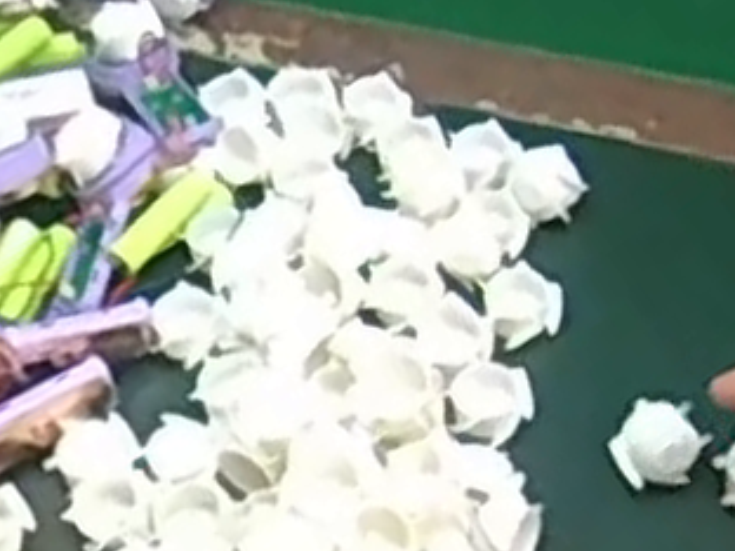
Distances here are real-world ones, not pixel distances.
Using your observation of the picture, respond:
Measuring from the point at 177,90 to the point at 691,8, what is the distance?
0.374 m

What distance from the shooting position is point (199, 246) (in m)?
0.672

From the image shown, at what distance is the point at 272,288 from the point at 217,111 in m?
0.108

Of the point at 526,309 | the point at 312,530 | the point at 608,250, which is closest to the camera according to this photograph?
the point at 312,530

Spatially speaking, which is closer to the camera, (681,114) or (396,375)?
(396,375)

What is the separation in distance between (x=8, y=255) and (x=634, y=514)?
10.62 inches

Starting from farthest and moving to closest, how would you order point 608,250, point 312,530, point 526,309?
point 608,250
point 526,309
point 312,530

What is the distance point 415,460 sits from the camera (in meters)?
0.562

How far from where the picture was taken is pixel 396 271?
2.143 feet

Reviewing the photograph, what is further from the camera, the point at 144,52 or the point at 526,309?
the point at 144,52

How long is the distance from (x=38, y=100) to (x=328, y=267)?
150 millimetres

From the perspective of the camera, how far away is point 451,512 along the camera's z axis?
55.0cm

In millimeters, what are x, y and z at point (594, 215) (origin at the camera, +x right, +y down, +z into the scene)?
(98, -26, 710)

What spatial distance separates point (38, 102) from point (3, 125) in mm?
22

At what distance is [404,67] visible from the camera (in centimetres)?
74.9

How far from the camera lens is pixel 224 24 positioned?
77.4cm

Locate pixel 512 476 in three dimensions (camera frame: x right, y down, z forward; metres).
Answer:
(0.051, 0.071, 0.581)

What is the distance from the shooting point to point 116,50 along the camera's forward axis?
73.7 cm

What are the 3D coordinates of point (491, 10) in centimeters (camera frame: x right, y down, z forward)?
(7.8, -16.7, 103.7)

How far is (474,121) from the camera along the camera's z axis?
73.1 cm

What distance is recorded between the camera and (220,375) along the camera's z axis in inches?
24.89

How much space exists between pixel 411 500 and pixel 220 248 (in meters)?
0.161
